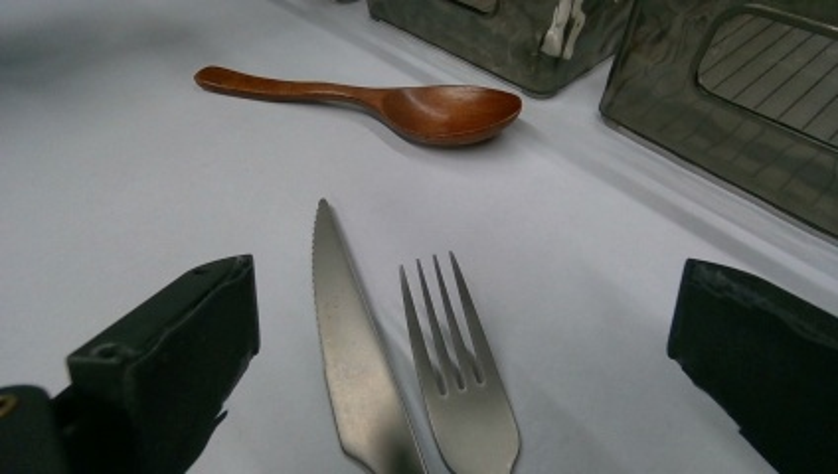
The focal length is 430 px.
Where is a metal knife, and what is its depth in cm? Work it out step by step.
Pixel: (368, 409)
Edges: (322, 353), (376, 335)
Span in pixels = √((376 - 322)² + (353 - 335)²) = 57 px
Physical span ≈ 1.8 cm
Depth = focal length · physical span / span in pixels = 430 · 1.8 / 57 = 13.6 cm
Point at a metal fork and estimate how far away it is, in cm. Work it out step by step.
Pixel: (467, 401)
Edges: (420, 381), (491, 357)
Span in pixels = √((491 - 420)² + (381 - 357)²) = 75 px
Physical span ≈ 2.3 cm
Depth = focal length · physical span / span in pixels = 430 · 2.3 / 75 = 13.2 cm
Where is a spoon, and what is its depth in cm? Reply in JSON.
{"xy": [449, 115], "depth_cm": 19.1}
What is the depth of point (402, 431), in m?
0.12
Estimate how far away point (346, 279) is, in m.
0.15
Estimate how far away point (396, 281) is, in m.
0.15
